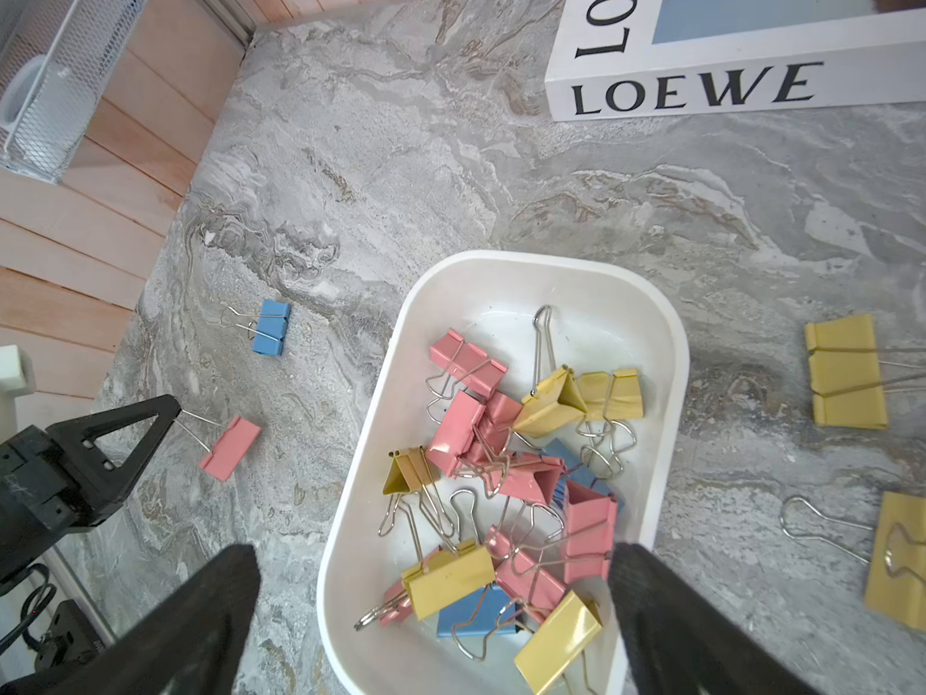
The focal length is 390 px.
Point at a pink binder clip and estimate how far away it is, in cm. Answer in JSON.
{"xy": [453, 438], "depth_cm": 26.3}
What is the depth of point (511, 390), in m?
0.276
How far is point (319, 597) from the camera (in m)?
0.229
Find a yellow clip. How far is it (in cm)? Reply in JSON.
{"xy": [569, 631], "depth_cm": 20.5}
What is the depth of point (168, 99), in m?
0.567
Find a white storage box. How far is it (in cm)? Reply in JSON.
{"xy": [480, 295], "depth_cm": 28.1}
